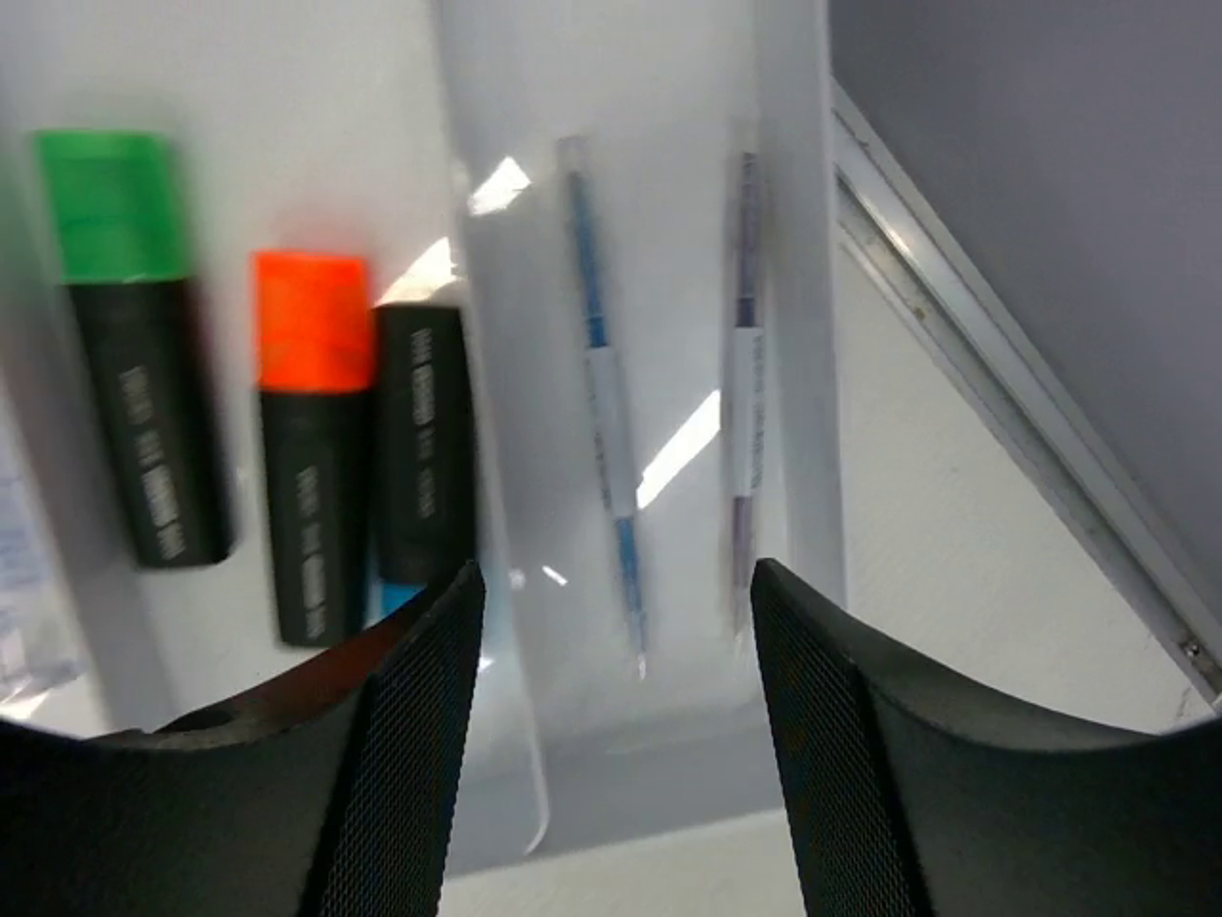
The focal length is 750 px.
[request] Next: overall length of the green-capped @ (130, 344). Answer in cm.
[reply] Looks like 10.5 centimetres.
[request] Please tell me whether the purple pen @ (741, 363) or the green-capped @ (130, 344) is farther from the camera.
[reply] The more distant is the purple pen.
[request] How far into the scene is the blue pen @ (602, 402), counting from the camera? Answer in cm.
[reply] The blue pen @ (602, 402) sits about 21.4 centimetres away.
